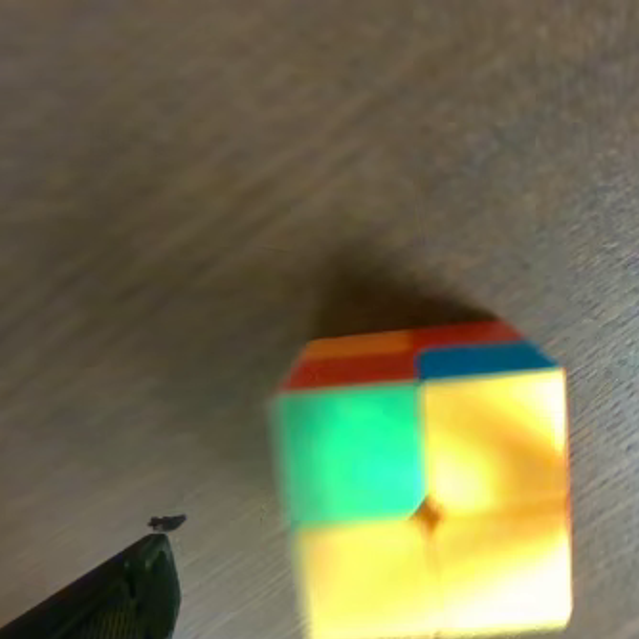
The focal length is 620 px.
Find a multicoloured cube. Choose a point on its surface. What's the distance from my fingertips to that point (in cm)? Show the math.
Where the fingertips would meet: pixel (406, 570), depth ≈ 9.5 cm
Multicoloured cube: pixel (419, 414), depth ≈ 10.4 cm
Ahead = object depth - fingertip depth = 10.4 - 9.5 = 0.9 cm
Right of the fingertips ≈ 0.2 cm
Down from the fingertips ≈ -2.3 cm
Distance = √(ahead² + right² + down²) = √(0.9² + 0.2² + (-2.3)²) = 2.5 cm
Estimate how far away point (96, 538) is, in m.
0.16
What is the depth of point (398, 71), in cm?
14.1
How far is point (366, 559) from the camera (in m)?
0.11
